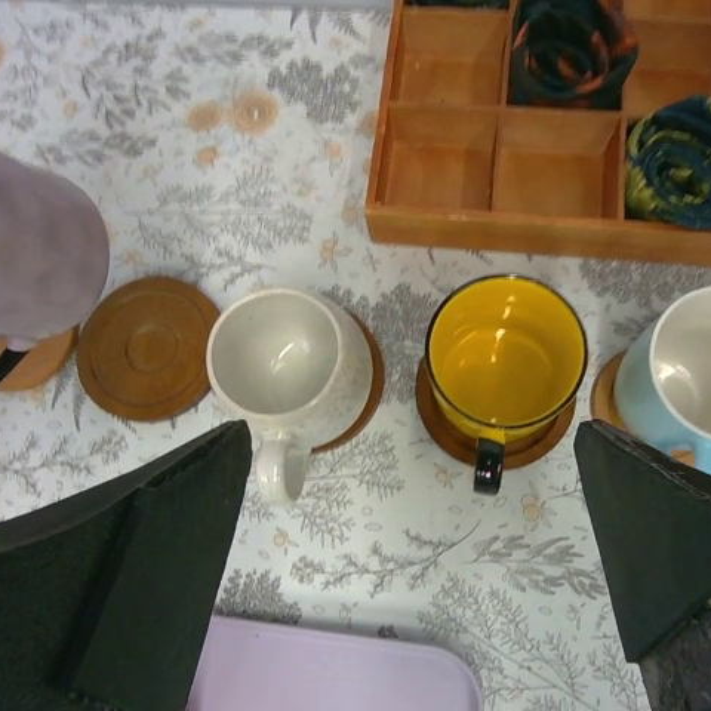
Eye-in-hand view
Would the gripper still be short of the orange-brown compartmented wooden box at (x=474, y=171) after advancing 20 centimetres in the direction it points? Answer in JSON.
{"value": true}
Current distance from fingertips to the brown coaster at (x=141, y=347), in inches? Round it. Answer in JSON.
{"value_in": 13}
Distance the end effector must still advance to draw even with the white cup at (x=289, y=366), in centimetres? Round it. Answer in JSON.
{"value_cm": 17}
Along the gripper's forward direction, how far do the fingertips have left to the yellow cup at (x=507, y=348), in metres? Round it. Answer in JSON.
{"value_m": 0.18}
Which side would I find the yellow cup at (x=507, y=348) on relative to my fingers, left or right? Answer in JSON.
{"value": "right"}
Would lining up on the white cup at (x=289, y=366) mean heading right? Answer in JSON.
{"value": false}
